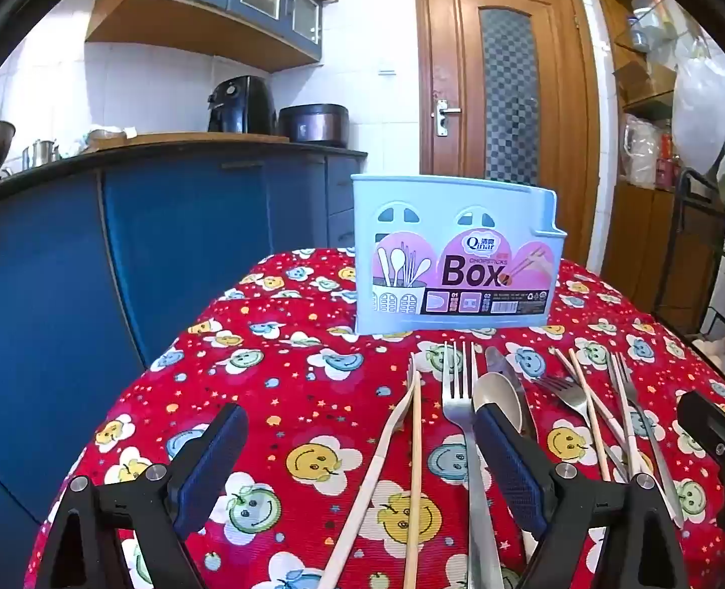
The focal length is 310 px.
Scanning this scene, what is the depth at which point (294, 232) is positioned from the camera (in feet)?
3.10

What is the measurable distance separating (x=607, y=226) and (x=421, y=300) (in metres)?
1.39

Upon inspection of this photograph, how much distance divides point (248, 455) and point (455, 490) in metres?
0.11

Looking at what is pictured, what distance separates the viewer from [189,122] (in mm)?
948

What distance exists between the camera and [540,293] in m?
0.25

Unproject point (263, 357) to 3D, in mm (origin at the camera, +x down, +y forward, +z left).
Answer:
(46, 222, 74)

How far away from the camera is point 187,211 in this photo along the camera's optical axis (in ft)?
1.73

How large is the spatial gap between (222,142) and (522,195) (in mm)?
616

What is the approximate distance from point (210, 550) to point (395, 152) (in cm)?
151.0

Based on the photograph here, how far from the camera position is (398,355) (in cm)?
21.9

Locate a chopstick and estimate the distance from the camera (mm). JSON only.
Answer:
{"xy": [415, 489], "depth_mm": 122}

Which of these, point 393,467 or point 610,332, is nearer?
point 393,467

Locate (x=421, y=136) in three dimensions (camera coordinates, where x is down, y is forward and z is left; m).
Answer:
(-0.721, 1.270, -0.263)

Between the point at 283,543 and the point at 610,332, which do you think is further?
the point at 610,332

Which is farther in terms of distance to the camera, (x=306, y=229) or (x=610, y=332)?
(x=306, y=229)

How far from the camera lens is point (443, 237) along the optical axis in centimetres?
22.9

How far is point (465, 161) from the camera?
1.25 metres

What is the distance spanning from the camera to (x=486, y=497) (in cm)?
11.6
